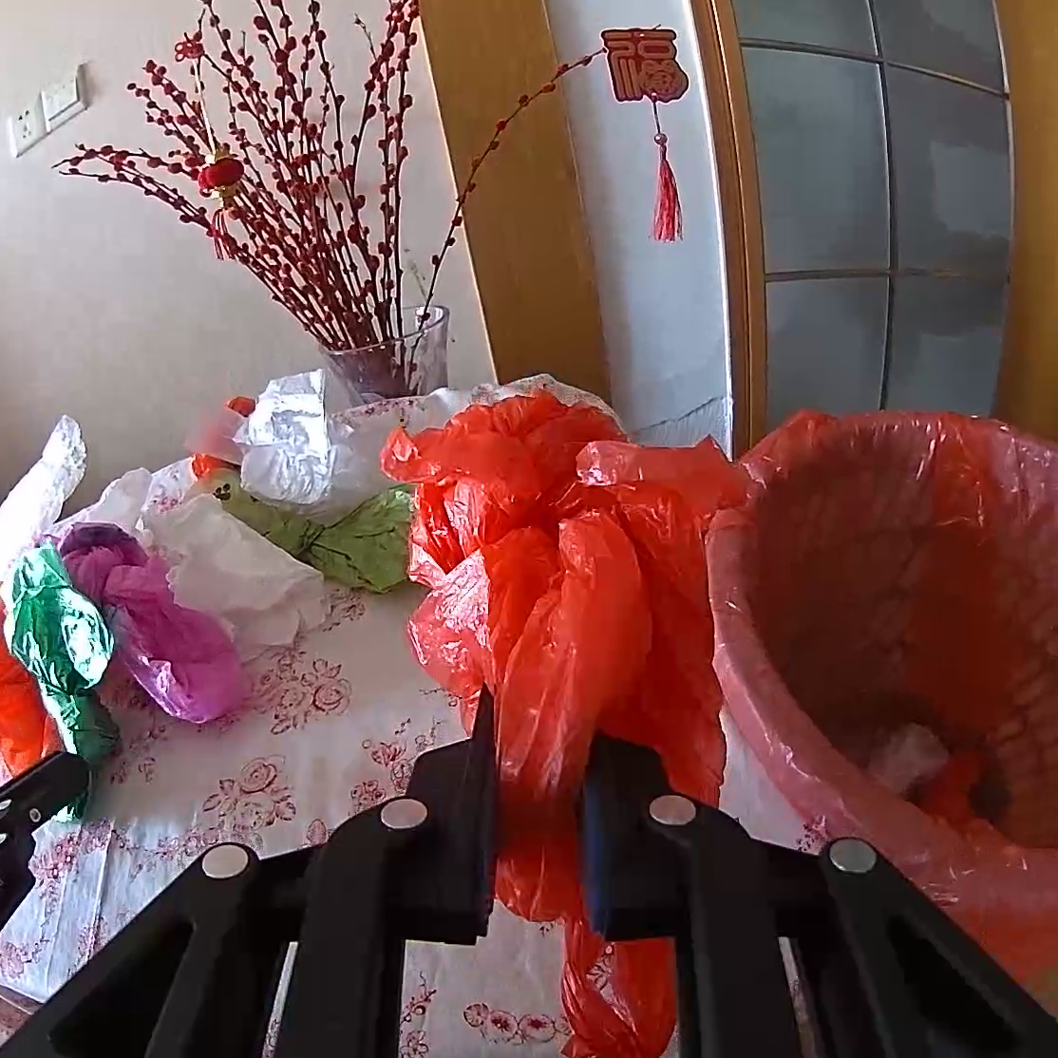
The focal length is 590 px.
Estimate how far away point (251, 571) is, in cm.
25.5
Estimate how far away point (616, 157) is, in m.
0.654
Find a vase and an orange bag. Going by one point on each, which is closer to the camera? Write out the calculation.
Vase: at (405, 366), depth ≈ 53.9 cm
Orange bag: at (557, 538), depth ≈ 11.8 cm
Comparison: 11.8 < 53.9
Closer to the camera: orange bag
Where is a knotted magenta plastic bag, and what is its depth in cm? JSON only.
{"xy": [178, 653], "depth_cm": 20.3}
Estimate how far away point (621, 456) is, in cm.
11.9
